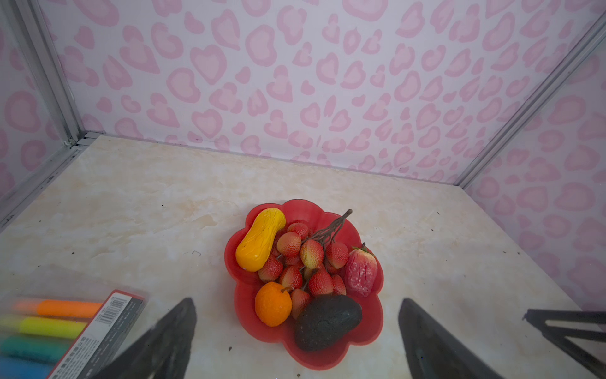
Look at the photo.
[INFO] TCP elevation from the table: 24 cm.
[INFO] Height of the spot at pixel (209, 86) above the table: 14 cm.
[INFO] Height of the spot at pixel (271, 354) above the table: 0 cm.
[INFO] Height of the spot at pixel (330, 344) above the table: 4 cm.
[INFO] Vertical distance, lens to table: 33 cm.
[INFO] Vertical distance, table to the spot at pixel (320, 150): 3 cm.
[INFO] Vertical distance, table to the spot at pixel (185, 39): 22 cm.
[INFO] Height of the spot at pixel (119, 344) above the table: 0 cm.
